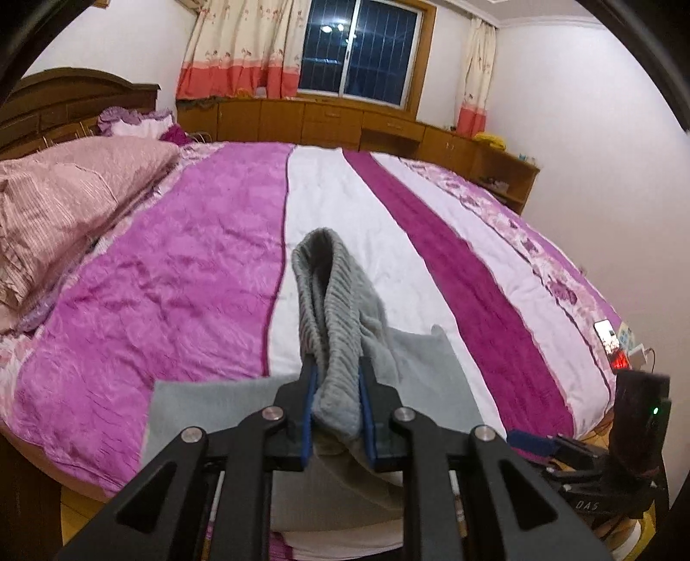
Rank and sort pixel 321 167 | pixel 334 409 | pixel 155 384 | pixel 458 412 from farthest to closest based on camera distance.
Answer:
pixel 321 167 > pixel 458 412 > pixel 155 384 > pixel 334 409

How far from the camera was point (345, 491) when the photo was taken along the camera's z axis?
19.1cm

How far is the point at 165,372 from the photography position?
0.815 feet

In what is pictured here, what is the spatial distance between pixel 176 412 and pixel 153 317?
162mm

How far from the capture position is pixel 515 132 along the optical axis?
1.73 meters

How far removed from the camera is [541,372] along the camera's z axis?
33.2cm

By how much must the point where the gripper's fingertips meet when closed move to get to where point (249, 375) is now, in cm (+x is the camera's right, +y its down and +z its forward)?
(-9.2, 5.3, 14.1)

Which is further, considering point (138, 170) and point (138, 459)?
point (138, 170)

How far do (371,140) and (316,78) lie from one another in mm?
969

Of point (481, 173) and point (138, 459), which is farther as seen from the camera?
point (481, 173)

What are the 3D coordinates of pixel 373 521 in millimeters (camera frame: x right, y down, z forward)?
(35, 201, 169)

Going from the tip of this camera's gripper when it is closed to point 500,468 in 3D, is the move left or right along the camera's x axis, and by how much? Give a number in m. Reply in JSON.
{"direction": "right", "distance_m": 0.046}

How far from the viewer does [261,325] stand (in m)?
0.34

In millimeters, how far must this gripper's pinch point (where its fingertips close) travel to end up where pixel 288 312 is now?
244

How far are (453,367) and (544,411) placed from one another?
18.3 cm

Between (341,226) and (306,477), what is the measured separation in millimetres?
510

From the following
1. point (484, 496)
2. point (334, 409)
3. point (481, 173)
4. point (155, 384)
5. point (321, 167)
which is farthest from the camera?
point (481, 173)

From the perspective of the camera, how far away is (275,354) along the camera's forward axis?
11.86 inches

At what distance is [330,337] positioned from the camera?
0.11 meters

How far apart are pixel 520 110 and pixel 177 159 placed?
2.82 meters

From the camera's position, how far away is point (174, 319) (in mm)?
305

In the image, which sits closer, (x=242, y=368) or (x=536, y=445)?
(x=536, y=445)

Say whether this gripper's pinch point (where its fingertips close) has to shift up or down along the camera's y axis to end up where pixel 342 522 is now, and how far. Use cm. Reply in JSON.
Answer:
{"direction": "down", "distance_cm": 16.2}

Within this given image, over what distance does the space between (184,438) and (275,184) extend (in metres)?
0.81

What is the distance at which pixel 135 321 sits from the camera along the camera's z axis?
0.29 metres

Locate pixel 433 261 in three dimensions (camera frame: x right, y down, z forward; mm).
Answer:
(211, -70, 529)

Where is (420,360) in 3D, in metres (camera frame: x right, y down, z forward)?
(0.109, 0.083, 0.314)
